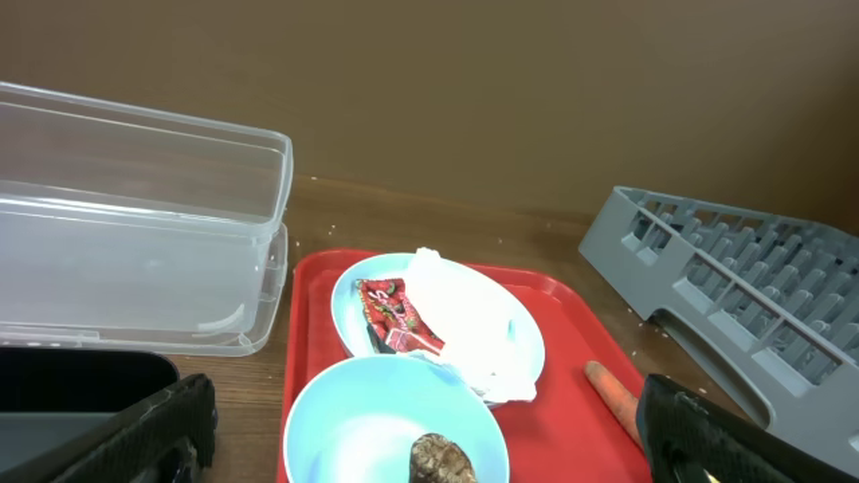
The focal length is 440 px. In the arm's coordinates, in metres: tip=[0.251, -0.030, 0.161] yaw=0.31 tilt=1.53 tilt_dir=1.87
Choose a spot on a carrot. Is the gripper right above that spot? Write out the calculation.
Carrot: pixel (619, 400)
Where the gripper would land: below the picture
Offset right in the picture ≈ 0.199 m
Offset up in the picture ≈ 0.175 m
Picture right, in the arm's axes = (cos(yaw), sin(yaw)) = (cos(0.31), sin(0.31)) = (0.952, 0.305)
Picture up, in the arm's axes = (-sin(yaw), cos(yaw)) = (-0.305, 0.952)
Move = offset right · picture right + offset up · picture up = 0.199 · (0.952, 0.305) + 0.175 · (-0.305, 0.952) = (0.136, 0.227) m
Goal = tip + move = (0.251, -0.030) + (0.136, 0.227) = (0.387, 0.197) m
Distance to move = √(0.136² + 0.227²) = 0.265 m
Lined up (within 0.02 m)? 0.265 ≥ 0.02, so no
